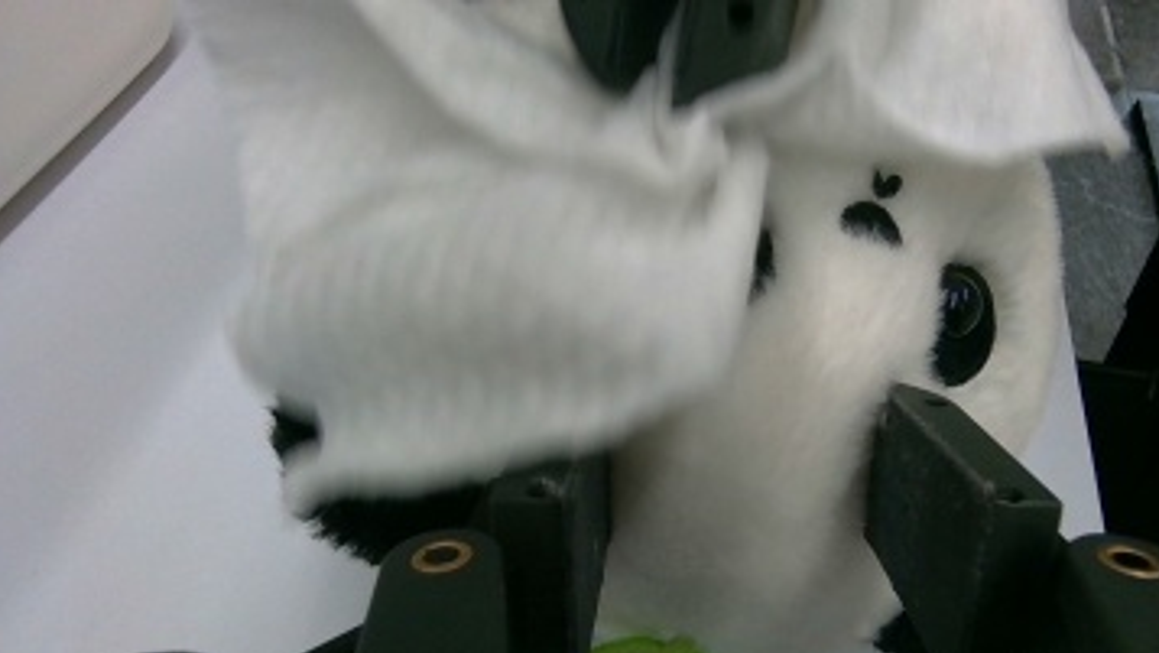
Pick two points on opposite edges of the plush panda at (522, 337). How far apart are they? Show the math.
True span: about 11.5 cm
Opposite edges: (235, 337), (1053, 337)
Span in the image = 1053 - 235 = 818 px
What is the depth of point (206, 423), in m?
0.19
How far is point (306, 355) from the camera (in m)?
0.08
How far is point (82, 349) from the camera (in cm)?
20.4
